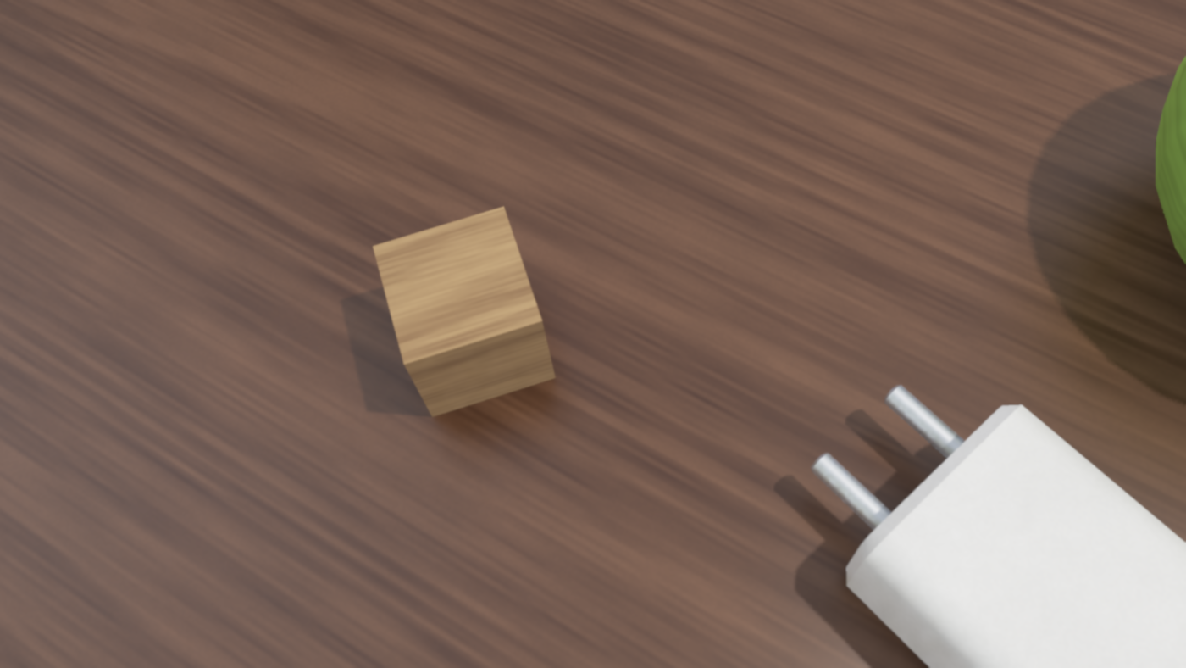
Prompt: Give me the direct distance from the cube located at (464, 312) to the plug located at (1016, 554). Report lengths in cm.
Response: 10.0

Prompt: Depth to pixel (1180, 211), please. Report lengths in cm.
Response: 18.6

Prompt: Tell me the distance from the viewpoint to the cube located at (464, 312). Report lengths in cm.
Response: 19.2

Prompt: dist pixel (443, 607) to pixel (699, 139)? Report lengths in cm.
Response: 11.3

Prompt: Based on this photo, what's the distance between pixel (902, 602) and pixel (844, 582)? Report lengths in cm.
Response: 2.3

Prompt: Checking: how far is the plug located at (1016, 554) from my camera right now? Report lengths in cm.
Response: 16.7

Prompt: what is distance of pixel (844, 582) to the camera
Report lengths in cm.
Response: 19.2

